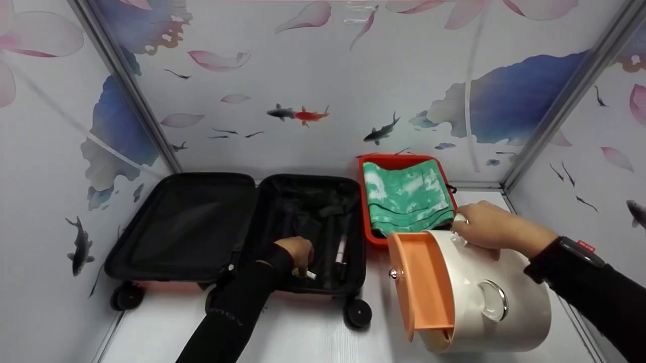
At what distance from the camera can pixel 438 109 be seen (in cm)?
79.9

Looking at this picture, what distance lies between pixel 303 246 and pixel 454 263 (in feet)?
1.056

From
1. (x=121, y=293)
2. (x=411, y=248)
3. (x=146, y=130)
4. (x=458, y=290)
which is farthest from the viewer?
(x=146, y=130)

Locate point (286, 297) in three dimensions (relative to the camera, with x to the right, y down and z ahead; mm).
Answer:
(-79, 294, 675)

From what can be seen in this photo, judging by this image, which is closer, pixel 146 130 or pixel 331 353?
pixel 331 353

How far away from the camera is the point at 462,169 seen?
3.153ft

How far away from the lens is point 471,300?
45.5cm

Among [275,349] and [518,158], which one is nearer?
[275,349]

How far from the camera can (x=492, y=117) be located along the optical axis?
808 millimetres

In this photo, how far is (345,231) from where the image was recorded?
32.25 inches

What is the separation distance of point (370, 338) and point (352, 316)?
70mm

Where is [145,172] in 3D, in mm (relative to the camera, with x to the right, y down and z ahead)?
(-541, -27, 840)

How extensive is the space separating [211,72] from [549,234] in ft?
2.677

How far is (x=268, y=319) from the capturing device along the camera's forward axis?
65.6 centimetres

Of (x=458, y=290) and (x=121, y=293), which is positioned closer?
(x=458, y=290)

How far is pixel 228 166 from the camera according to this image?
99.4cm

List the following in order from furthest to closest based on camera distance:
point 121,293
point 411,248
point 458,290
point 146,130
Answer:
1. point 146,130
2. point 121,293
3. point 411,248
4. point 458,290

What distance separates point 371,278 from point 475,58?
63.1 cm

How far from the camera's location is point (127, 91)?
2.407 ft

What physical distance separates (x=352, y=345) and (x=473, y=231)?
0.385 metres

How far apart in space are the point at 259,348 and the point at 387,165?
643mm

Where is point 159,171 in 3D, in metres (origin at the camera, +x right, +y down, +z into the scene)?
(-0.528, -0.031, 0.893)

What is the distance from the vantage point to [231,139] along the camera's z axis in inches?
35.76
